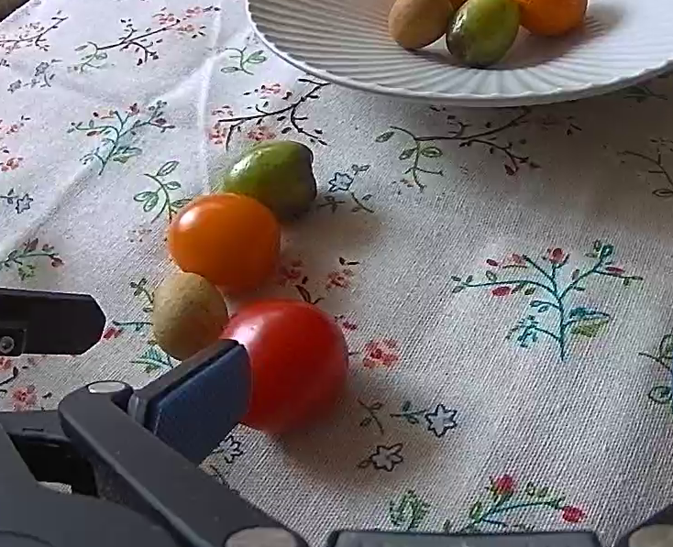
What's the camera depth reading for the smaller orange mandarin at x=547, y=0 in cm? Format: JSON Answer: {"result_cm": 25.6}
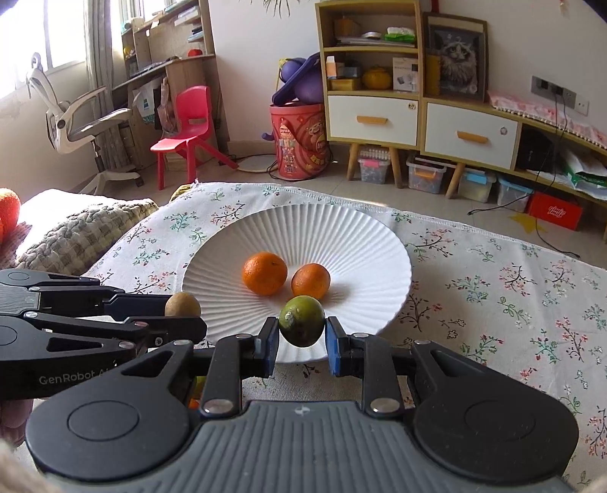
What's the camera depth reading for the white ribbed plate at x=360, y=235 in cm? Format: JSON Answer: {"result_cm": 29.2}
